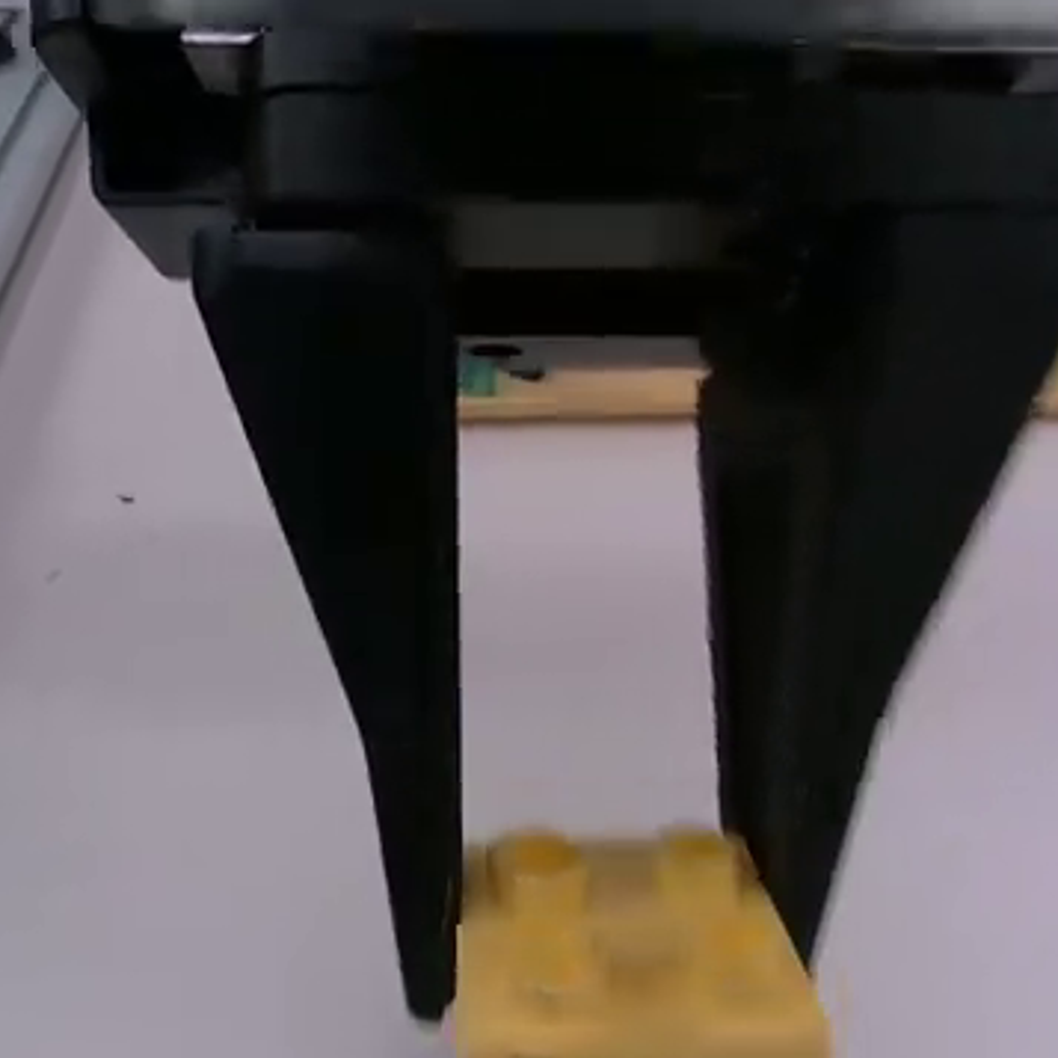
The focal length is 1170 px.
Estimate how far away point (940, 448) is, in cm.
10.3
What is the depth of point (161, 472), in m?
0.492
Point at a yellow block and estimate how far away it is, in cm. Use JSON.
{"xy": [638, 1020], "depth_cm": 10.0}
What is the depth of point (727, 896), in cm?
11.5
